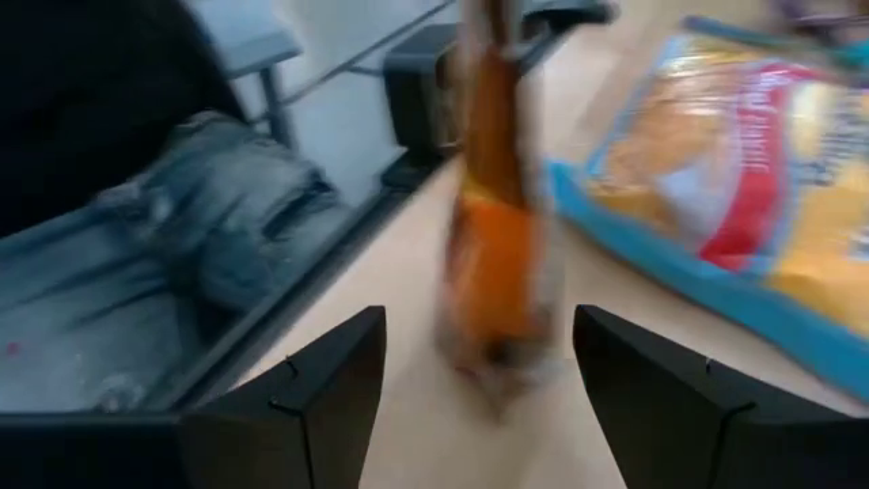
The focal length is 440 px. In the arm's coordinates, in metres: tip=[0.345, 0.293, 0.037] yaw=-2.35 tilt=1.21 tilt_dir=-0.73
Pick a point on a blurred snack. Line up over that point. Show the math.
Blurred snack: pixel (496, 272)
Where the gripper would land: (479, 321)
Offset right in the image ≈ 0.004 m
Offset up in the image ≈ -0.013 m (measured parallel to the ground, though from here the point appears above the landing spot)
Image right, in the arm's axes = (cos(yaw), sin(yaw)) = (cos(-2.35), sin(-2.35)) = (-0.703, -0.711)
Image up, in the arm's axes = (-sin(yaw), cos(yaw)) = (0.711, -0.703)
Move = offset right * image right + offset up * image up = 0.004 * (-0.703, -0.711) + (-0.013) * (0.711, -0.703) = (-0.012, 0.006) m
Goal = tip + move = (0.345, 0.293) + (-0.012, 0.006) = (0.333, 0.299) m
Length of the move = sqrt((-0.012)^2 + 0.006^2) = 0.013 m
Lined up before the move (within 0.02 m)? 0.013 < 0.02, so yes
